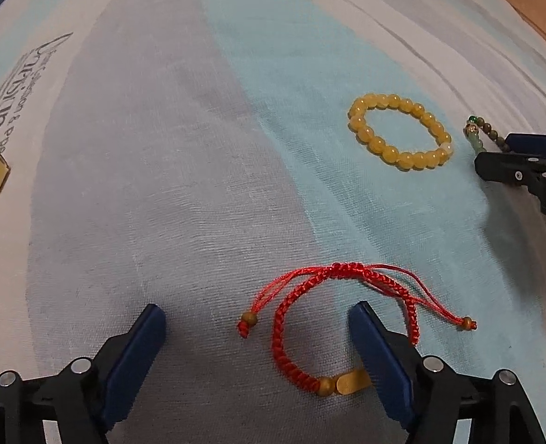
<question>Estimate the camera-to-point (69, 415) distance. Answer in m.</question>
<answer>That's 0.044 metres.</answer>
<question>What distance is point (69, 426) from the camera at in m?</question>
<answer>Roughly 0.041 metres from the viewpoint.</answer>
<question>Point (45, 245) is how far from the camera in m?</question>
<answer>It's roughly 0.114 metres from the lens.</answer>
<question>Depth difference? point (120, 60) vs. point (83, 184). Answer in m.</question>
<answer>My estimate is 0.064 metres.</answer>
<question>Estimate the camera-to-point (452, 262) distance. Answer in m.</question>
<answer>I'd estimate 0.128 metres.</answer>
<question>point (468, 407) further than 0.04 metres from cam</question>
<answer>Yes.</answer>
